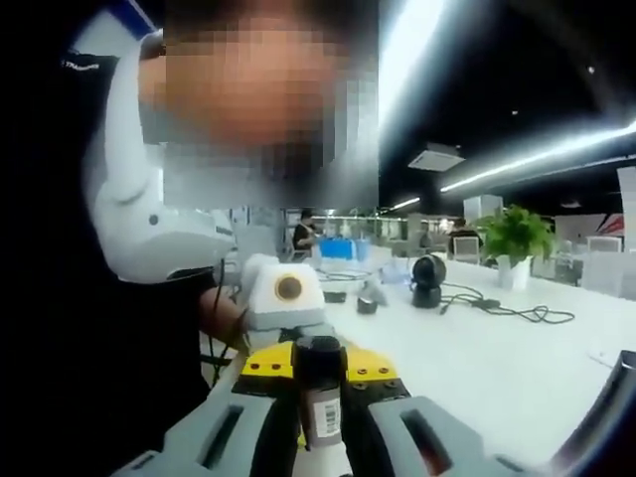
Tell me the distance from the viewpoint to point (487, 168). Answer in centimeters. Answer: about 322.7 cm
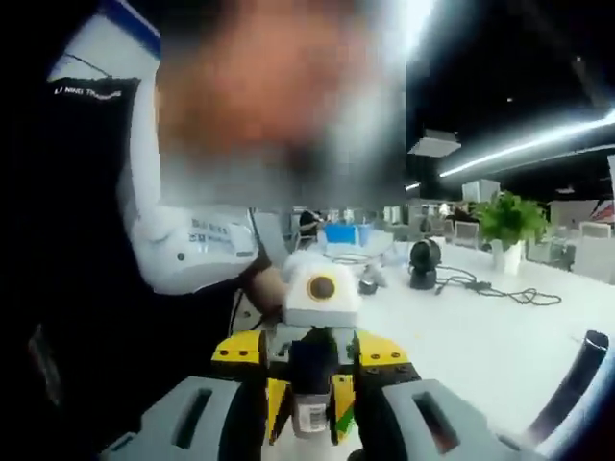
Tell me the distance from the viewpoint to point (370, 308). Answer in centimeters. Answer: about 45.0 cm
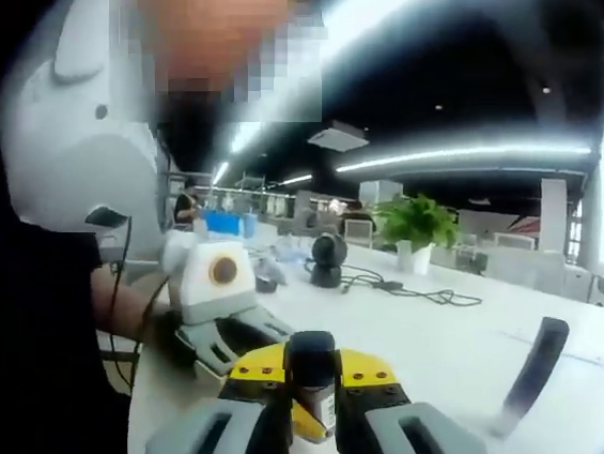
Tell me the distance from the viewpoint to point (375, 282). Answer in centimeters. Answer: about 63.5 cm
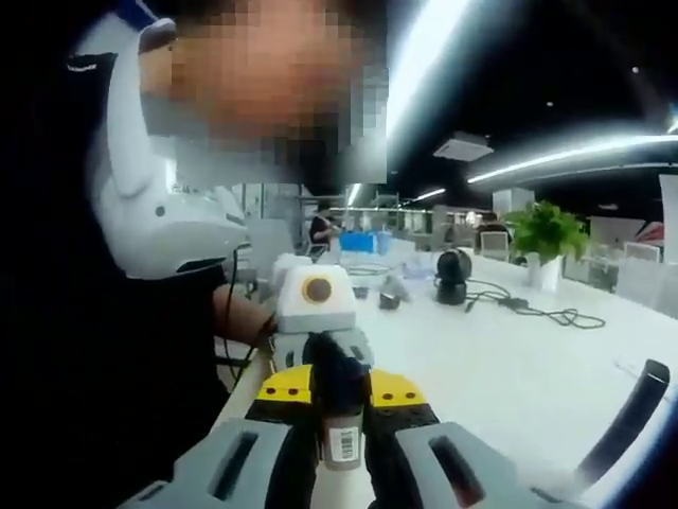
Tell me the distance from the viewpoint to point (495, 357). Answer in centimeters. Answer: about 26.9 cm
